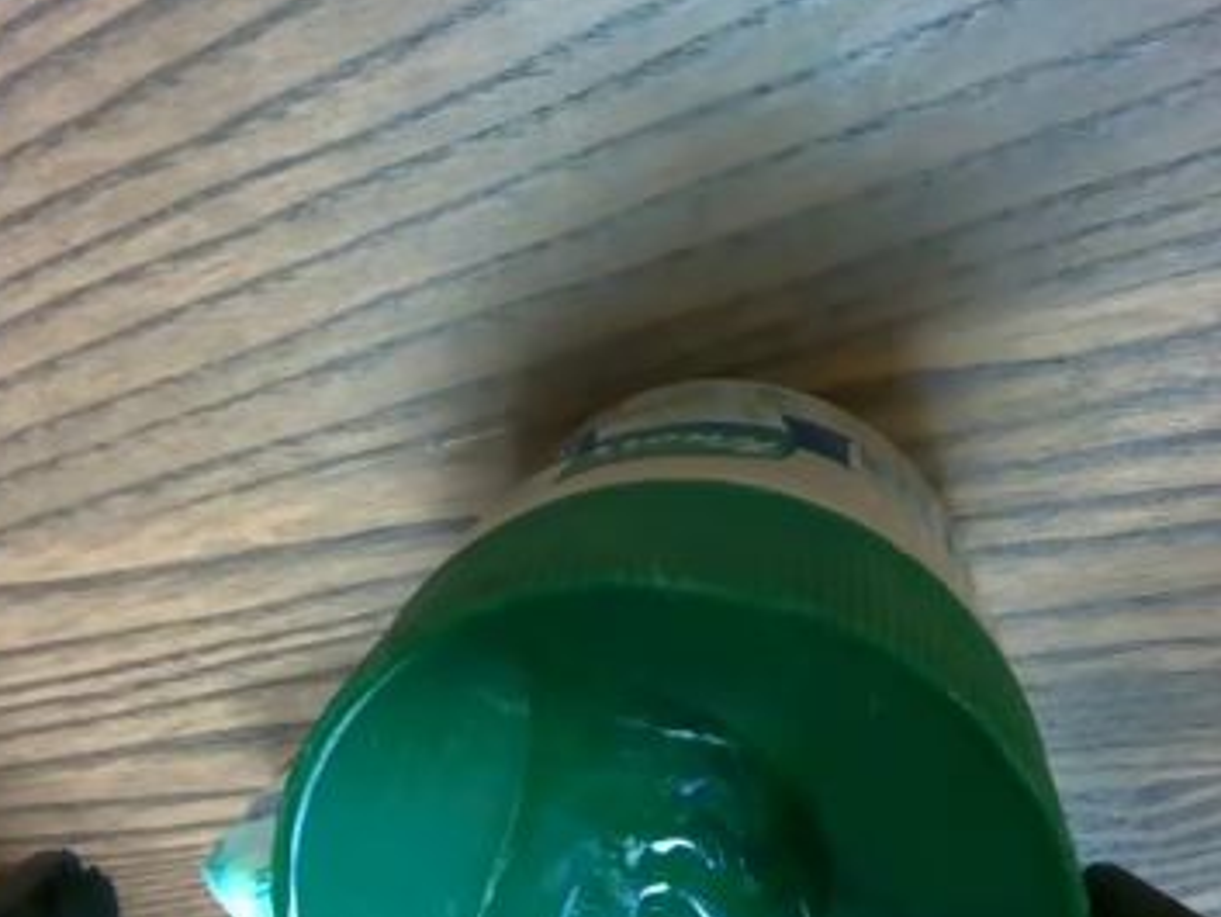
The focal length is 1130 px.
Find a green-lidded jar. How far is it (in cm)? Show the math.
Location: (652, 887)
Edges: (302, 757), (1042, 757)
Apparent size = 1042 - 302 = 740 px
Actual size ~ 5.6 cm
Depth = focal length * actual size / apparent size = 1130 * 5.6 / 740 = 8.6 cm
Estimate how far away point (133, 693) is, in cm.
19.0
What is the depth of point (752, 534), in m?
0.088
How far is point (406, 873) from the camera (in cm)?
9.0
